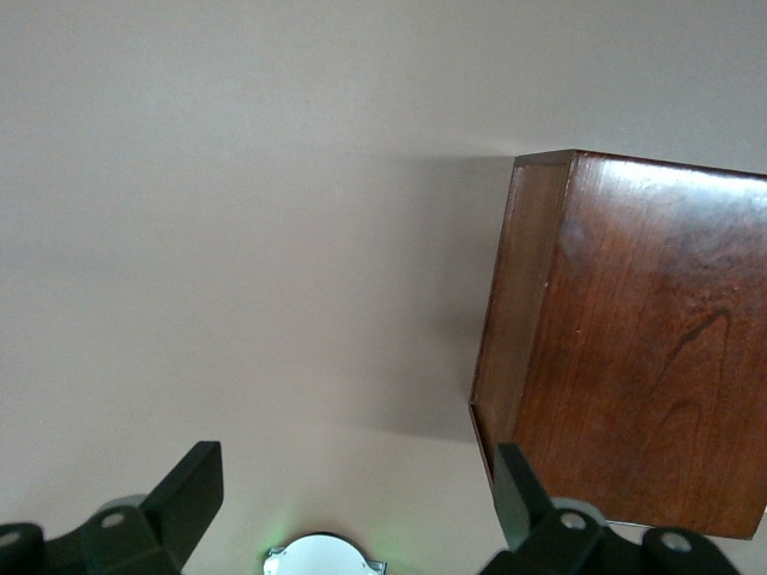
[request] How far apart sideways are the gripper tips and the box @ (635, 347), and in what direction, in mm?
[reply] 231 mm to the right
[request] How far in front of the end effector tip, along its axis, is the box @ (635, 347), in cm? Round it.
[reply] 25 cm
